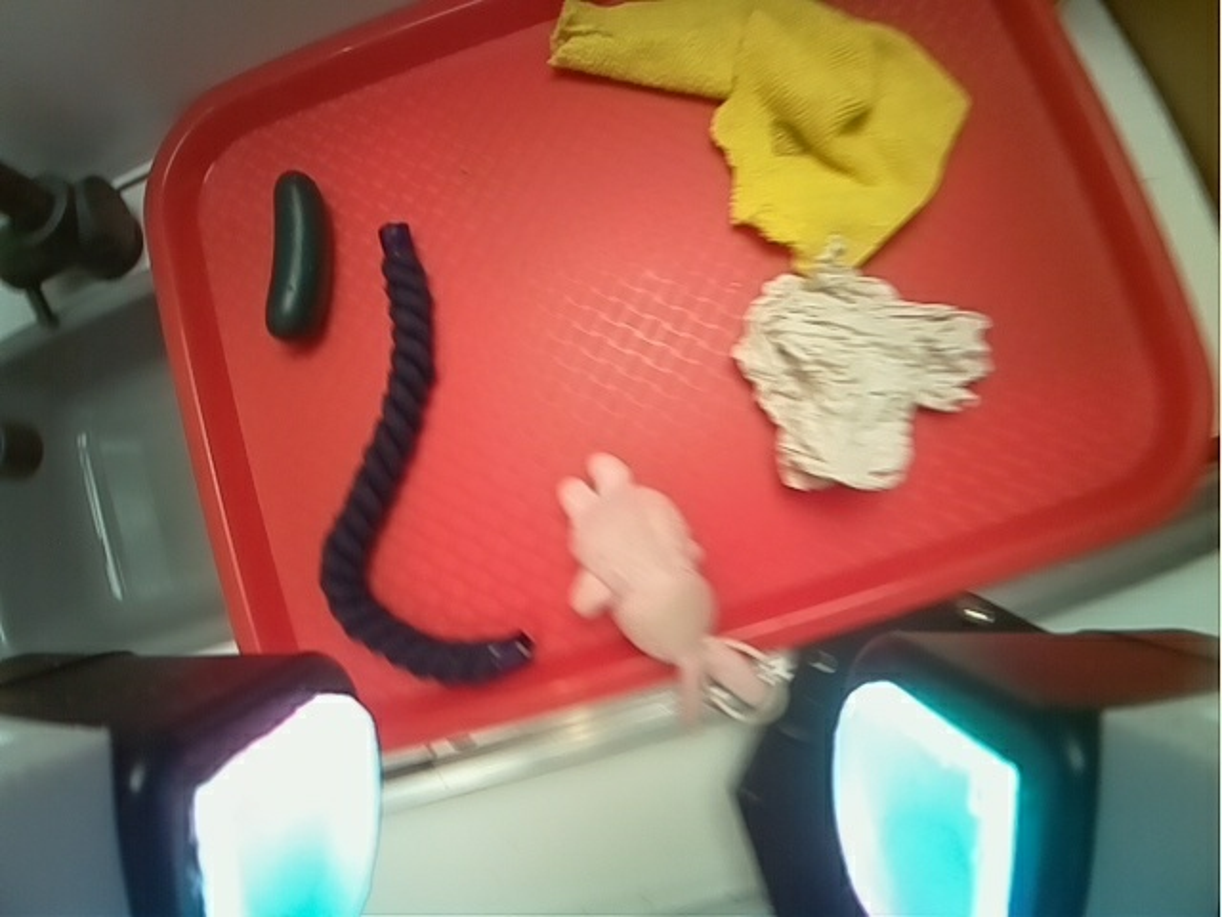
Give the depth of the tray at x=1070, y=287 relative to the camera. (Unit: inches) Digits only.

10

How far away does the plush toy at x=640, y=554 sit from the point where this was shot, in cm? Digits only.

25

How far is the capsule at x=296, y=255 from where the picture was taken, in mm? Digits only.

270

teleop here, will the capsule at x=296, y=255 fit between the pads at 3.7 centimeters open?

Yes.

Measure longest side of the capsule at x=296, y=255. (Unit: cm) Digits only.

7

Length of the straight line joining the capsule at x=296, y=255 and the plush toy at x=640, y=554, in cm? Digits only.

20

